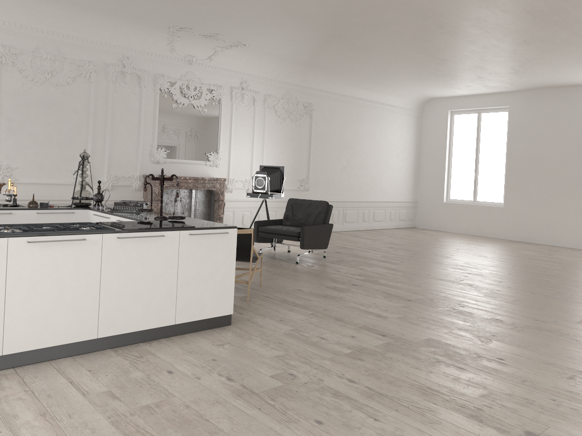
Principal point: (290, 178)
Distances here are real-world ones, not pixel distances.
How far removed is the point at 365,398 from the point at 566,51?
322 inches

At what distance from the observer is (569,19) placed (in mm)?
7244

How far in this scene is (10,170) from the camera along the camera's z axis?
25.2 feet

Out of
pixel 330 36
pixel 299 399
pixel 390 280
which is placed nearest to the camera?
pixel 299 399

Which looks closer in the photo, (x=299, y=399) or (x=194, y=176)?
(x=299, y=399)

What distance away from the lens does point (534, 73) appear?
10780 mm

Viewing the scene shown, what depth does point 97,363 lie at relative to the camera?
3.47 m

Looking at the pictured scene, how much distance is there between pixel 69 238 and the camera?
3510mm

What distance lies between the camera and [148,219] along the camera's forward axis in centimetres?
467

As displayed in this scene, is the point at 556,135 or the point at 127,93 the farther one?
the point at 556,135

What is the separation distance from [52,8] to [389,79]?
750 centimetres

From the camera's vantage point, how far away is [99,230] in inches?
145

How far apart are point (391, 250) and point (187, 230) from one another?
21.1ft

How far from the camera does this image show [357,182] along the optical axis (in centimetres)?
1316

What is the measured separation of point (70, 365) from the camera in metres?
3.40

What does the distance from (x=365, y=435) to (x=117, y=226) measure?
2.40 m

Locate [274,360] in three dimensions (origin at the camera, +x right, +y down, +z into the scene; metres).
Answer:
(-0.12, 1.34, 3.68)

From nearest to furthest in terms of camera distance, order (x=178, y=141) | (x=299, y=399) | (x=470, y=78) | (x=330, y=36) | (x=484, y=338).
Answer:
(x=299, y=399), (x=484, y=338), (x=330, y=36), (x=178, y=141), (x=470, y=78)

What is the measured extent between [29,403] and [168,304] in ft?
4.37

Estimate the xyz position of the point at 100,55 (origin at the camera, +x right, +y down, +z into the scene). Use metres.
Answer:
(-3.24, -2.09, 8.56)

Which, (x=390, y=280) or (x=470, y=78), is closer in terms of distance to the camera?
(x=390, y=280)

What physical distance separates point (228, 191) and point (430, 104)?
7.38 m

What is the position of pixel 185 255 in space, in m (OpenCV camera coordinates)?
(-0.87, 0.64, 4.13)
